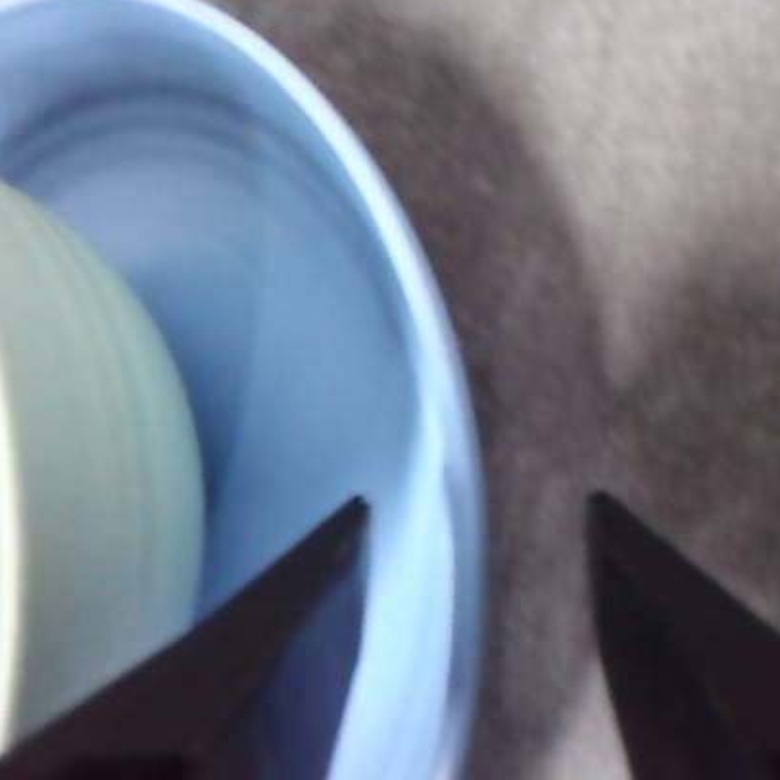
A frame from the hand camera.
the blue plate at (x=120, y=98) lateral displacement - 7.4 centimetres left.
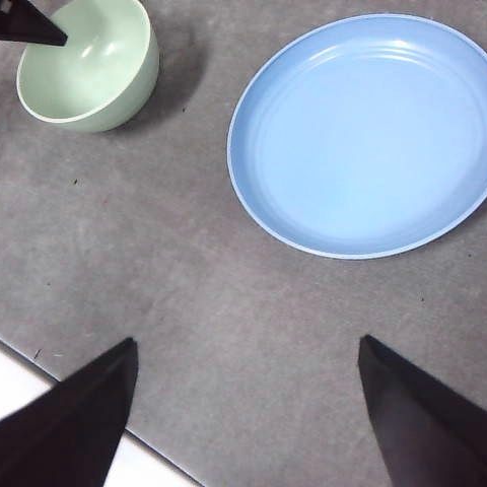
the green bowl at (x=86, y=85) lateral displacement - 16.0 centimetres left.
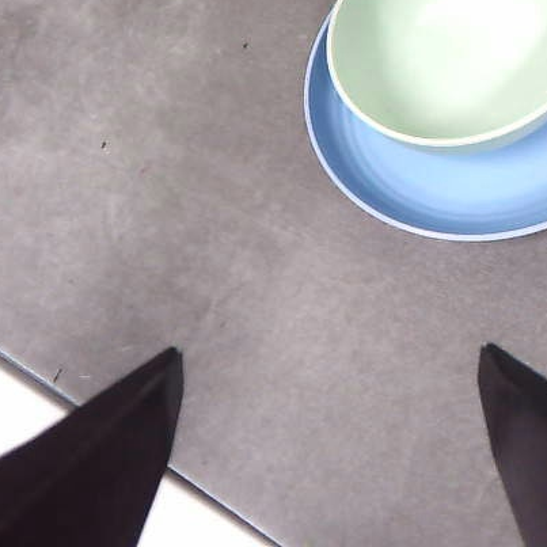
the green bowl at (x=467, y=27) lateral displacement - 8.4 centimetres right.
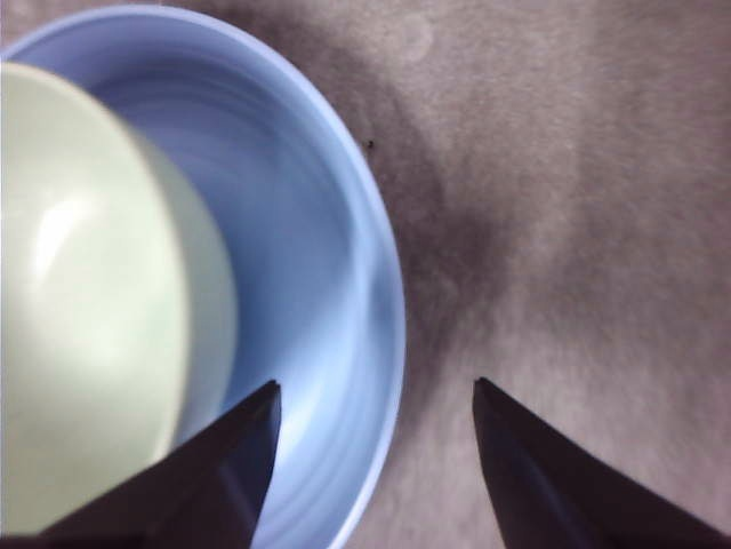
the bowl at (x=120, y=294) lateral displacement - 9.1 centimetres left.
